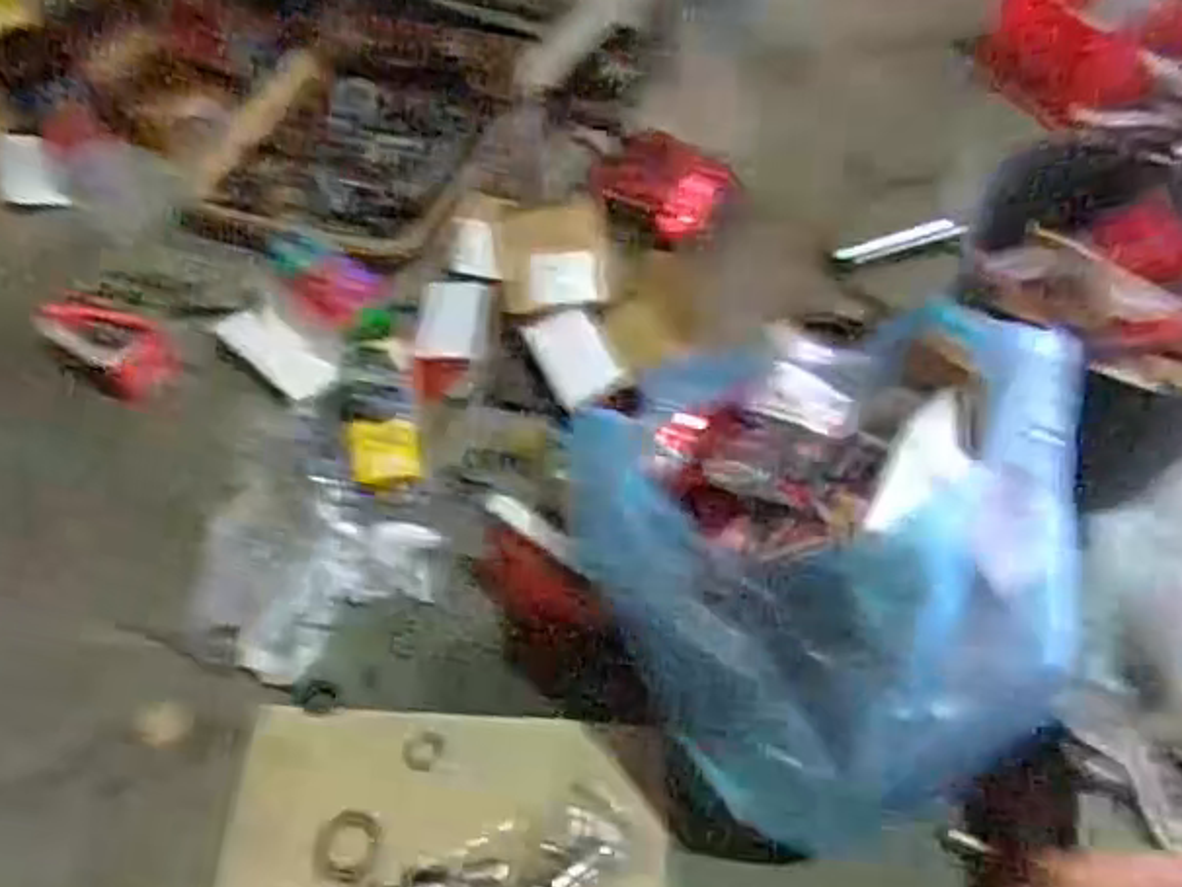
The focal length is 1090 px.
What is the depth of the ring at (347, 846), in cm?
73.5
